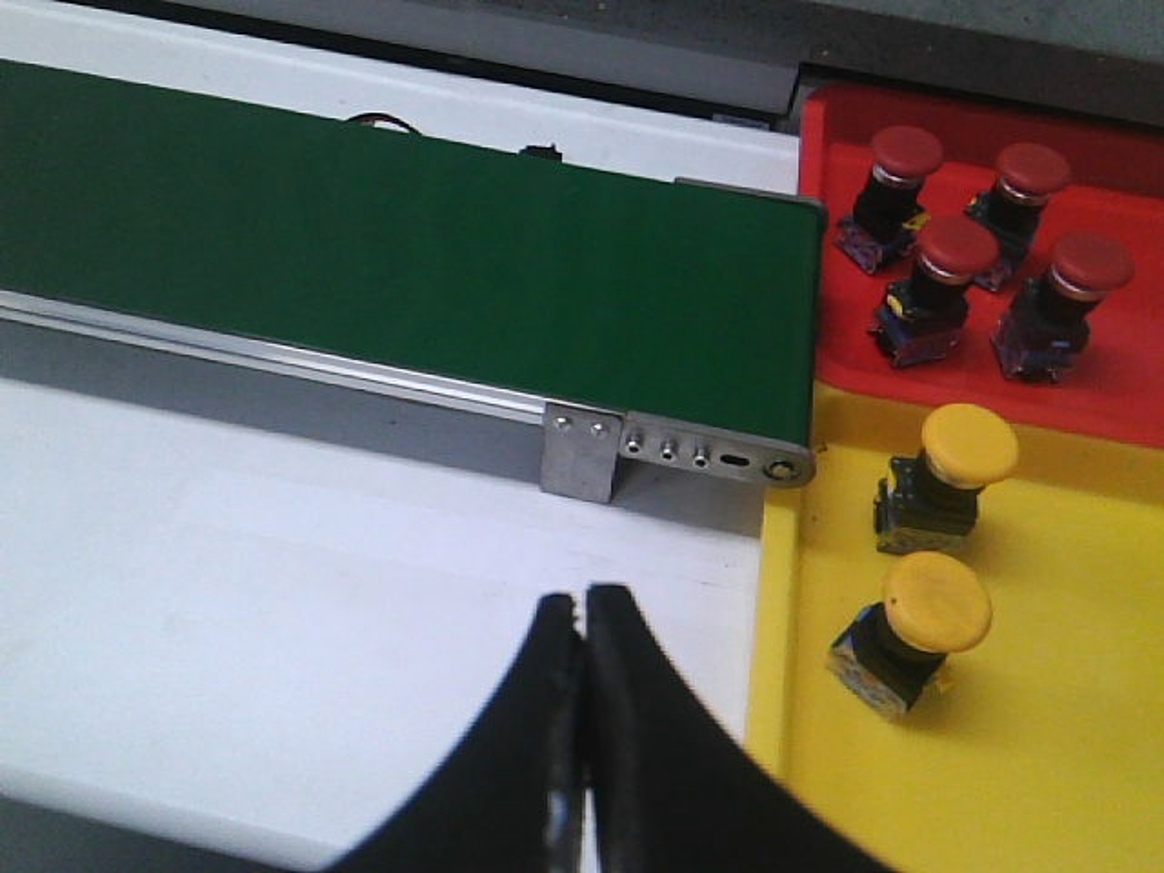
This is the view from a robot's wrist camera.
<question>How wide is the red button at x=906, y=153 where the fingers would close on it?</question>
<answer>3.4 cm</answer>
